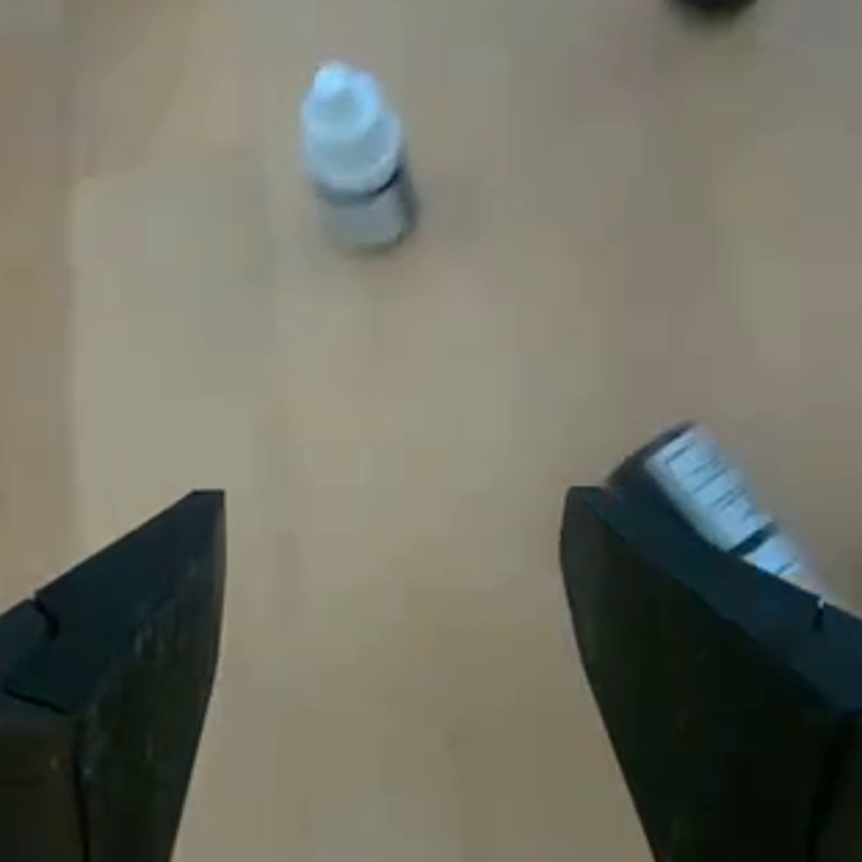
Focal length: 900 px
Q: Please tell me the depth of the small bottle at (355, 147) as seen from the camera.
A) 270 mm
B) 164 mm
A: B)
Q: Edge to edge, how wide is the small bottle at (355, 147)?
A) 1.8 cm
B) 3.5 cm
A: A)
